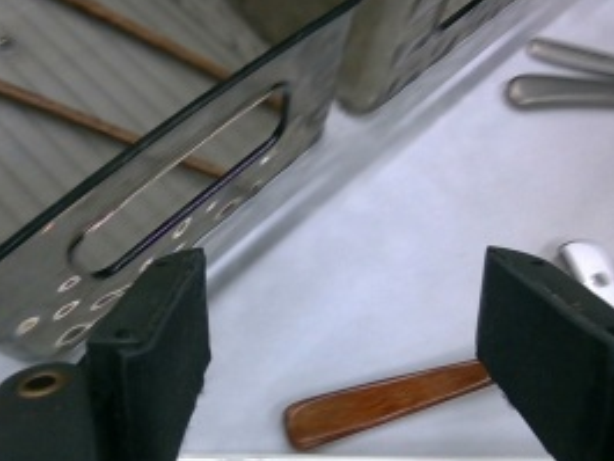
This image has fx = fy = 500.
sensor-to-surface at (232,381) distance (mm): 176
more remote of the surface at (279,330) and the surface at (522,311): surface at (279,330)
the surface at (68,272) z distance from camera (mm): 134
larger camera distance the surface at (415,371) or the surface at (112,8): surface at (112,8)
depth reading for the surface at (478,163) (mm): 229
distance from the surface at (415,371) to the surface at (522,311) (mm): 102
